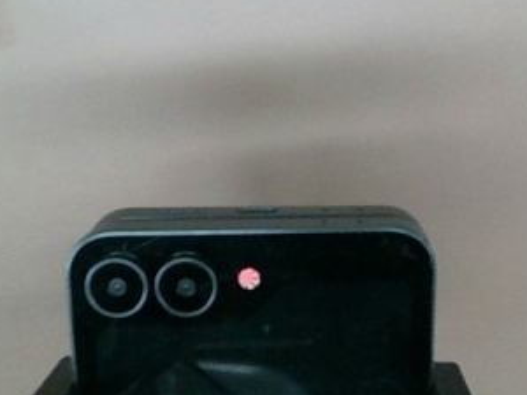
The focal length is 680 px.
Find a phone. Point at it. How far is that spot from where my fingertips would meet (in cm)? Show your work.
Where the fingertips would meet: pixel (259, 386), depth ≈ 16.4 cm
Phone: pixel (255, 339), depth ≈ 13.3 cm
Ahead = object depth - fingertip depth = 13.3 - 16.4 = -3.1 cm
Right of the fingertips ≈ 0.1 cm
Down from the fingertips ≈ -2.1 cm
Distance = √(ahead² + right² + down²) = √((-3.1)² + 0.1² + (-2.1)²) = 3.7 cm
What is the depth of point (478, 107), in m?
0.313
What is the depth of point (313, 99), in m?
0.308
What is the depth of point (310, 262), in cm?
13.1
